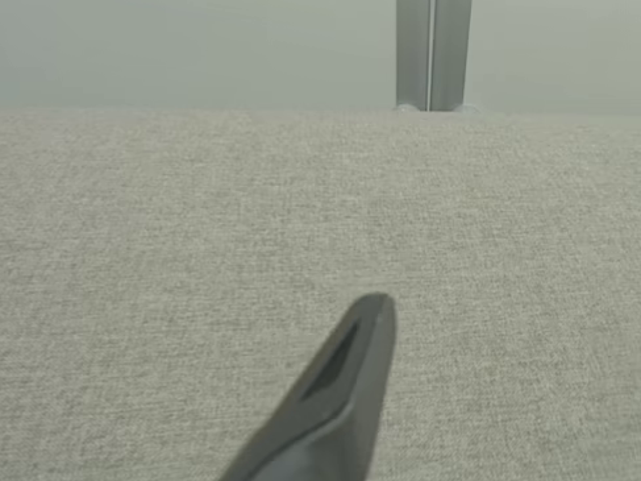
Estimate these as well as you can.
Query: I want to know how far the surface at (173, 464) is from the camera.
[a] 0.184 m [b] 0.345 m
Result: [a] 0.184 m
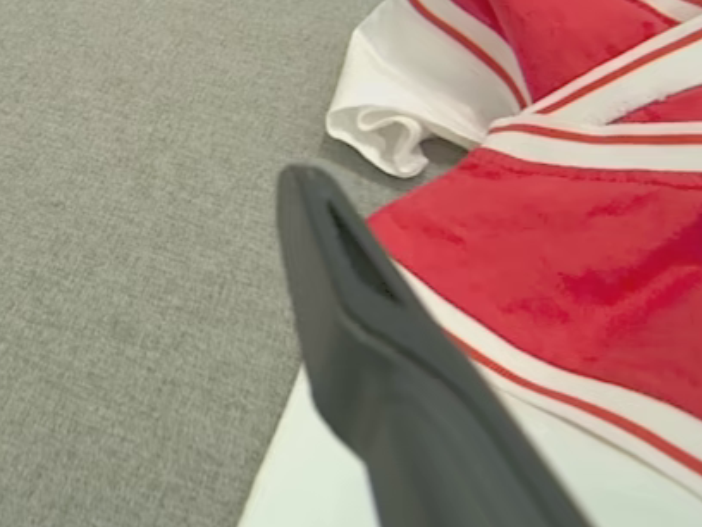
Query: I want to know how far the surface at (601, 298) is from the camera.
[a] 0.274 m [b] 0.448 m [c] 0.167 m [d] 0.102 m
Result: [a] 0.274 m
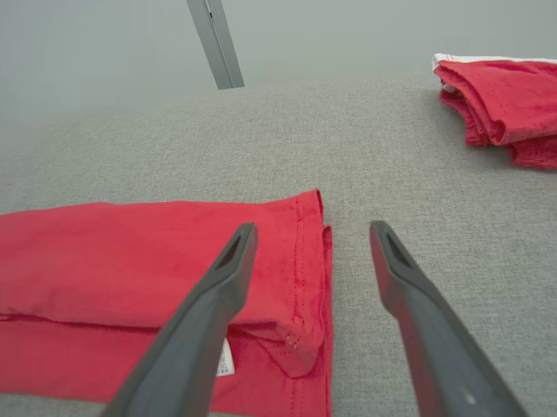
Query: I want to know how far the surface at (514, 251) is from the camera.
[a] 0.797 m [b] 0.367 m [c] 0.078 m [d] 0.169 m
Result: [d] 0.169 m
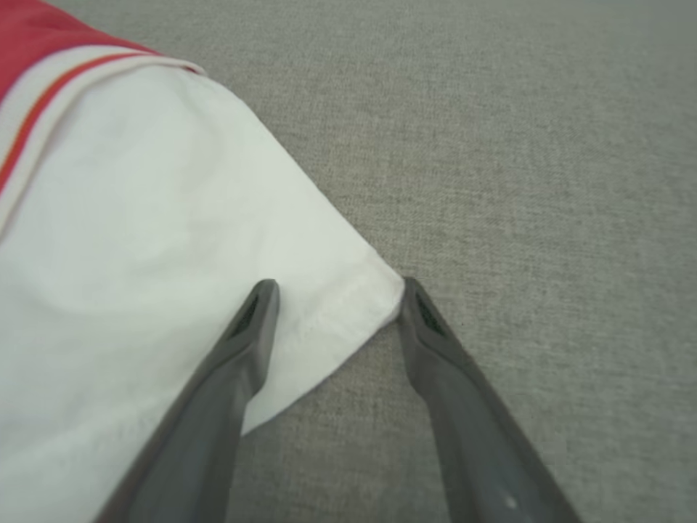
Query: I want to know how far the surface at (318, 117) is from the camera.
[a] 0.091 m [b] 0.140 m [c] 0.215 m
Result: [b] 0.140 m
